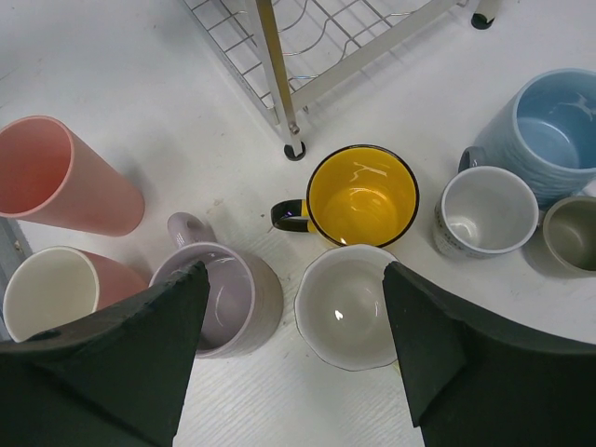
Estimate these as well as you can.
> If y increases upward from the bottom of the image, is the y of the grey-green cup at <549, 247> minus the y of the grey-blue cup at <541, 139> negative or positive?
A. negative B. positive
A
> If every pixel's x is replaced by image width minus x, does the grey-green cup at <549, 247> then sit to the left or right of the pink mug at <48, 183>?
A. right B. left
B
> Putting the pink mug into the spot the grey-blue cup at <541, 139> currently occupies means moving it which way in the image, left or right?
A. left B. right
B
